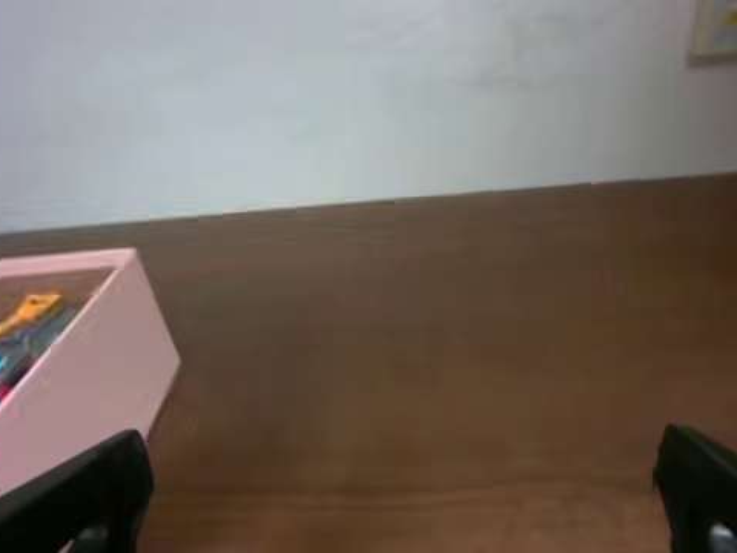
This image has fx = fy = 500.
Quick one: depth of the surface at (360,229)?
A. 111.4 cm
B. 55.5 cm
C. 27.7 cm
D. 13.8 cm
B
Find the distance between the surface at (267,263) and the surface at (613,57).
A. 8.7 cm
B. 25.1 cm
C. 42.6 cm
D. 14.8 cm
C
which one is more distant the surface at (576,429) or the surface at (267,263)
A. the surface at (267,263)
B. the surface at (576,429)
A
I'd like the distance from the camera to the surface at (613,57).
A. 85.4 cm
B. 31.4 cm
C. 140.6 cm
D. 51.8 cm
D
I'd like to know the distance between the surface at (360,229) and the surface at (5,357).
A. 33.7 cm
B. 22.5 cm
A
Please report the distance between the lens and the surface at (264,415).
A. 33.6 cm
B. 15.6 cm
A
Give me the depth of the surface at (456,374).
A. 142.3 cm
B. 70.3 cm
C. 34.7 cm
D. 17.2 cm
C
